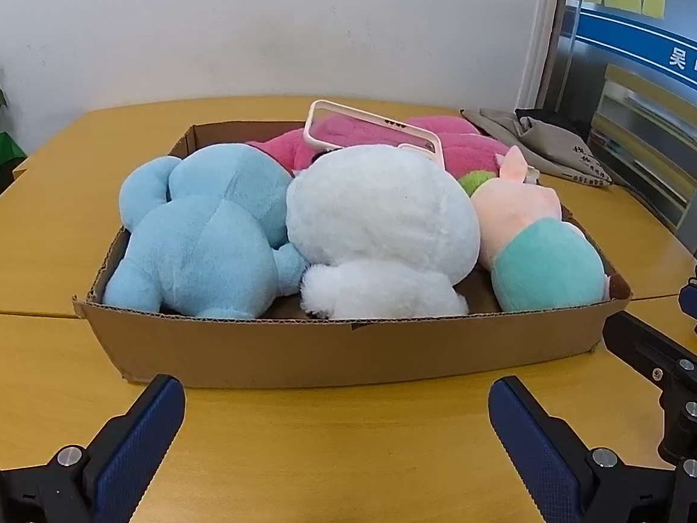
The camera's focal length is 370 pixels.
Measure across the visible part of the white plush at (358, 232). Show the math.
True size ~ 15.2 cm
Edges: (288, 234), (479, 229)
Size in pixels = sqrt((479 - 288)**2 + (234 - 229)**2) = 191 px
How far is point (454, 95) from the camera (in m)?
0.961
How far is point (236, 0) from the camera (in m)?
0.723
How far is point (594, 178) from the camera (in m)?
0.662
